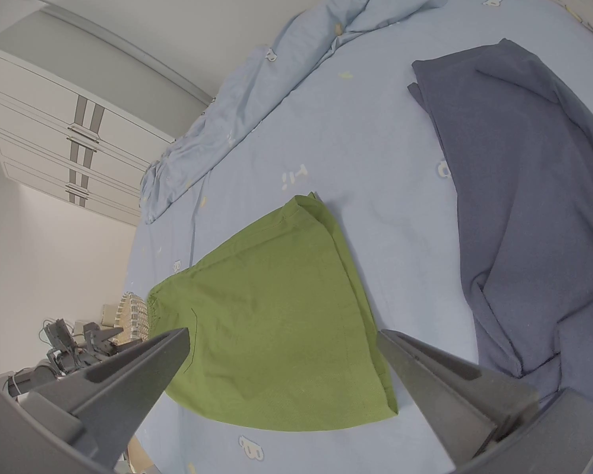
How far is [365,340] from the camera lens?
6.75 inches

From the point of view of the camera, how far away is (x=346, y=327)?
0.617ft

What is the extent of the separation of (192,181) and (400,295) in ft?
2.152

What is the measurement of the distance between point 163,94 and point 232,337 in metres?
1.528

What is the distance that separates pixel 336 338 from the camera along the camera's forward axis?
189 millimetres

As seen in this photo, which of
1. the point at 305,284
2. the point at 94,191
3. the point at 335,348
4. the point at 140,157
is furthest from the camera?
the point at 94,191

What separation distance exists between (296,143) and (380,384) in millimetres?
354

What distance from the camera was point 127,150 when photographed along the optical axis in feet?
3.382

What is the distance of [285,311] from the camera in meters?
0.238

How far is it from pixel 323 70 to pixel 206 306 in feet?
1.740

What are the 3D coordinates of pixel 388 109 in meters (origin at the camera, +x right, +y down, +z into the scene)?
(0.129, -0.172, 0.242)

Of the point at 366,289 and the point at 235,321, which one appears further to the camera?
the point at 235,321

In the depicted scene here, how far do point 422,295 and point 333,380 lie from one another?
112 millimetres

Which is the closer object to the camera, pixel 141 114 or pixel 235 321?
pixel 235 321

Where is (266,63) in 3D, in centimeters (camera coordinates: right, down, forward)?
(-6.6, -43.2, 41.0)

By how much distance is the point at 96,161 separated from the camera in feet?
3.389

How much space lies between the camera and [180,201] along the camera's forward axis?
64.1 centimetres

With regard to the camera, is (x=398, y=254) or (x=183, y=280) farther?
(x=183, y=280)

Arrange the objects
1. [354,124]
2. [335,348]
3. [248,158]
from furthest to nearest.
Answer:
1. [248,158]
2. [354,124]
3. [335,348]

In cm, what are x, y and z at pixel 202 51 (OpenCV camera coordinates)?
(-58.5, -120.9, 95.0)

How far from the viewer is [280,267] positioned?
10.30 inches

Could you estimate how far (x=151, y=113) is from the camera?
923 mm

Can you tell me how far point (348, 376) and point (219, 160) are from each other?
1.852 feet
